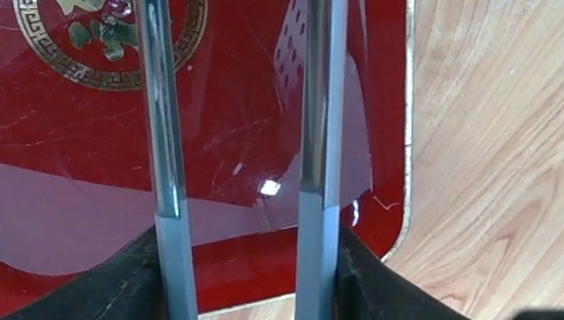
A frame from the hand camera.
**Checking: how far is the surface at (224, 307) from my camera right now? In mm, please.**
229 millimetres

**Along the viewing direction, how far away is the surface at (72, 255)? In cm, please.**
22.1 centimetres

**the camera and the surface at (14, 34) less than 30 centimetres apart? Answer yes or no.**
Yes

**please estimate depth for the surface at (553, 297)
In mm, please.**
299 millimetres

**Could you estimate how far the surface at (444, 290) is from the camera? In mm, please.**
279 millimetres

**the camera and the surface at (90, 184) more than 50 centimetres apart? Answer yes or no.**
No

